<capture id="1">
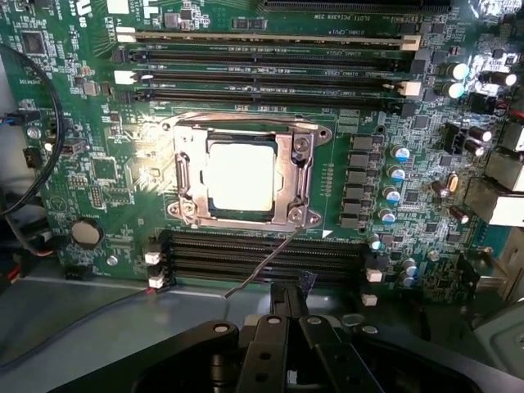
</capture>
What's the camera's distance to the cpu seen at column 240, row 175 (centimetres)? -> 19.5 cm
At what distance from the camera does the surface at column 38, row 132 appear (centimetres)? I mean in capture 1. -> 20.3 cm
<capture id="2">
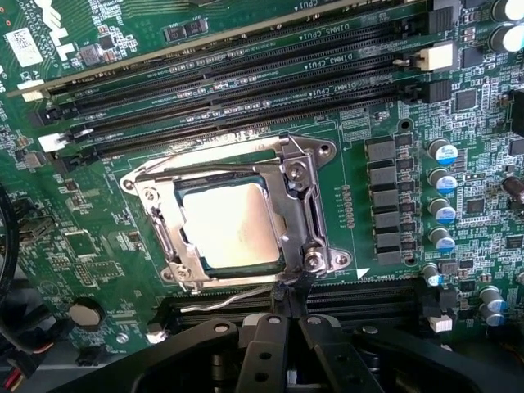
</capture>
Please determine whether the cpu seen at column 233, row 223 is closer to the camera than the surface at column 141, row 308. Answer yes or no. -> Yes
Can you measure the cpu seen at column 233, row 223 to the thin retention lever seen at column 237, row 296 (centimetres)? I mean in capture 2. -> 4.9 cm
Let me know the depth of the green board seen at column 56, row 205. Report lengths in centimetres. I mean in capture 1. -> 22.7 cm
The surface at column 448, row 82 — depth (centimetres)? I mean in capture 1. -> 16.9 cm
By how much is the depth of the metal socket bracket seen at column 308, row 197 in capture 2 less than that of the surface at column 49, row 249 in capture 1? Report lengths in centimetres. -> 8.0 cm
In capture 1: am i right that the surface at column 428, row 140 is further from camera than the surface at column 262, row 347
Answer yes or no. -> Yes
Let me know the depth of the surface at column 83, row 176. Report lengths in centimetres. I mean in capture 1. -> 21.5 cm
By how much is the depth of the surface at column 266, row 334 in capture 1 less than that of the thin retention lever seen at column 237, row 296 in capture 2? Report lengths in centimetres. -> 7.7 cm
